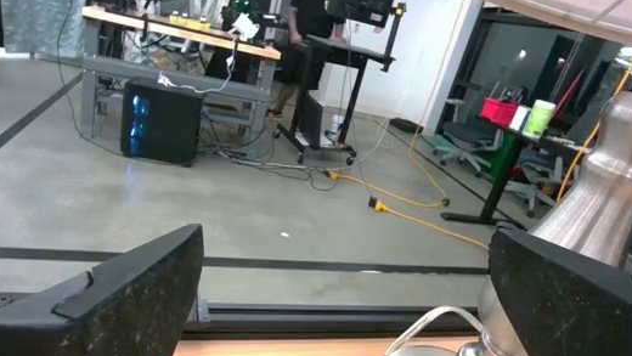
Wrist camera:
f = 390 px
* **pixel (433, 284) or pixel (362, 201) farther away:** Pixel (362, 201).
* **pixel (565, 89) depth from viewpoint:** 9 feet.
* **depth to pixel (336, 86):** 11 feet.
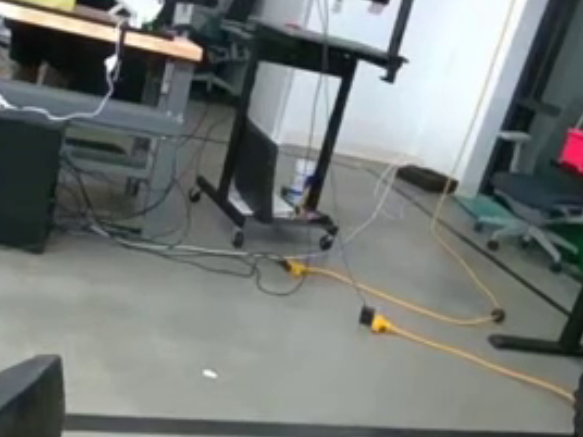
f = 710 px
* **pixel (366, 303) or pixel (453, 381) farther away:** Pixel (366, 303).
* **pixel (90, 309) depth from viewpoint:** 7 feet.
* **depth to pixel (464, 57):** 15 feet.
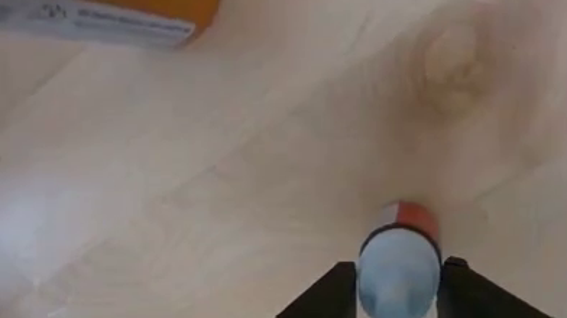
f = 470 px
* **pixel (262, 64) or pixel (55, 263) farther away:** Pixel (55, 263).
